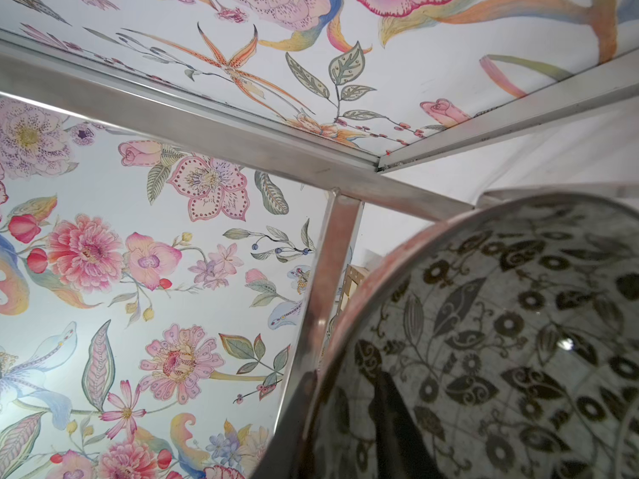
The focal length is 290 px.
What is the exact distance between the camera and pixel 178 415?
618 mm

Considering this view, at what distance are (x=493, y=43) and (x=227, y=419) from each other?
2.401ft

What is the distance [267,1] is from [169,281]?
497 mm

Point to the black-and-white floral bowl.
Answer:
(542,336)

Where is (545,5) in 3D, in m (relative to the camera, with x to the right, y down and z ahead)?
(0.139, -0.134, 0.158)

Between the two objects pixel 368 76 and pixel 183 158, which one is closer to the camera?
pixel 368 76

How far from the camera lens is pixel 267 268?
61.4cm

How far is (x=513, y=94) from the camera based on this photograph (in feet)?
0.795

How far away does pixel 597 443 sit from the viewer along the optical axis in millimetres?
90

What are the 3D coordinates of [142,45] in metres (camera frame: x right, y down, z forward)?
(-0.236, -0.244, 0.398)

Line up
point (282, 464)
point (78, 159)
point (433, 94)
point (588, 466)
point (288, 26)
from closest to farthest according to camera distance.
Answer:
point (282, 464) < point (588, 466) < point (288, 26) < point (433, 94) < point (78, 159)

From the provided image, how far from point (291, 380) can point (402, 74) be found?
27.8 centimetres

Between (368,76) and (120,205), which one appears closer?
(368,76)

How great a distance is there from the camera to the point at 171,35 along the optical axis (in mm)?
350

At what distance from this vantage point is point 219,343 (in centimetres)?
61.5

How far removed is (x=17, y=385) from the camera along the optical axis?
565 millimetres

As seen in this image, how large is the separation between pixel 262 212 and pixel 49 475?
0.596m

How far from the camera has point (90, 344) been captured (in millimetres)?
576
